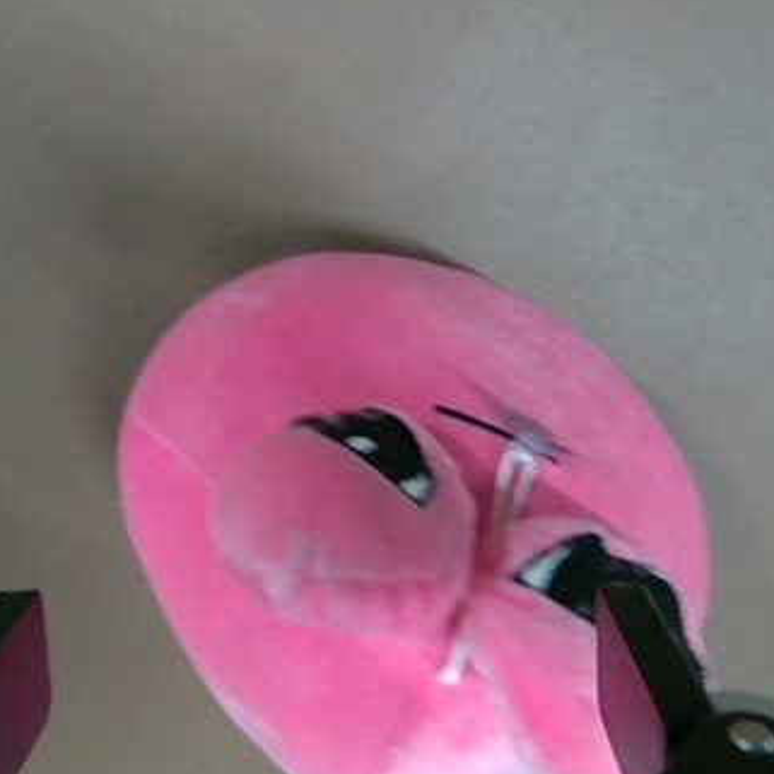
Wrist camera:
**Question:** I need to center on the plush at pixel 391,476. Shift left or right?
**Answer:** Right for the plush at pixel 391,476.

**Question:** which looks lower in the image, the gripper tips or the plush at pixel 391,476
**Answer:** In the image, the gripper tips appear lower than the plush at pixel 391,476.

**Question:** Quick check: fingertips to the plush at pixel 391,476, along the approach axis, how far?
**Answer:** It's 1.4 centimetres.

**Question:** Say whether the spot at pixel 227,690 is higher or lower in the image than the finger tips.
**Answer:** The spot at pixel 227,690 is lower in the image.

